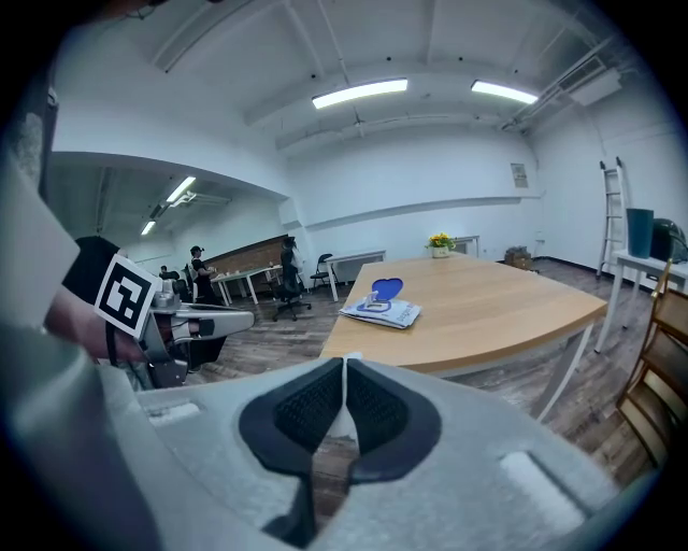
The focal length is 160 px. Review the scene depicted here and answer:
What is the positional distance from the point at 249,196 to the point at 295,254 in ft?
8.369

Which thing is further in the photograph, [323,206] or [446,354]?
[323,206]

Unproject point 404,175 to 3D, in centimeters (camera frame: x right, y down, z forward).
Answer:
(109.9, -192.0, 271.0)

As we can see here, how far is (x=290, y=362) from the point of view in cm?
135.9

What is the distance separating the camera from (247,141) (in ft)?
6.031

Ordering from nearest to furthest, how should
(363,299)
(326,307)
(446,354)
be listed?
(446,354) < (363,299) < (326,307)

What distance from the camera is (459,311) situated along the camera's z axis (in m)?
0.361

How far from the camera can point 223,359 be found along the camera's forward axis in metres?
1.421

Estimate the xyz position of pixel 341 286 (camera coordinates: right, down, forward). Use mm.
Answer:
(-125, 224, 3461)

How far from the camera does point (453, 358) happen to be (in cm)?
22.6

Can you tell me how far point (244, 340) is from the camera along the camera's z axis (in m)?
1.827

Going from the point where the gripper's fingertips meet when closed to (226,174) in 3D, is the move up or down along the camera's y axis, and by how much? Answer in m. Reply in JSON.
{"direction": "up", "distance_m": 1.344}

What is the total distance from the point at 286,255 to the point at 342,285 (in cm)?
167.0

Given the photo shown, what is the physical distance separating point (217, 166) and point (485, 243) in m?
4.726

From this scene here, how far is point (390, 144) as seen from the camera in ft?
8.462

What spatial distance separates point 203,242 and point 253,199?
7.392 feet

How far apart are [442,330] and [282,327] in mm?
2158

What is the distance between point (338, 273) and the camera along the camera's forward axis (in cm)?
354.1

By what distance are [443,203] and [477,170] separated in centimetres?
107.2

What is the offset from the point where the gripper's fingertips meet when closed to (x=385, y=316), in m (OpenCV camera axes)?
(0.098, 0.044, 0.267)

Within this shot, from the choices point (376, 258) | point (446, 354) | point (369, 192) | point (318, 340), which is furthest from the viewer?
point (376, 258)

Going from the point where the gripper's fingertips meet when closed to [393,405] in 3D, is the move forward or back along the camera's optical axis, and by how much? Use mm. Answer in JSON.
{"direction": "back", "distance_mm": 37}

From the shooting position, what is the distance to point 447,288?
1.693 ft

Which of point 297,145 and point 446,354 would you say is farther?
point 297,145

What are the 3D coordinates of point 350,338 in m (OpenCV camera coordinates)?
(0.009, 0.142, 0.357)

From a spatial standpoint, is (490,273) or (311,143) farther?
(311,143)

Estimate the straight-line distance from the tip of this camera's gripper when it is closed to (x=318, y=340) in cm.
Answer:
171.3
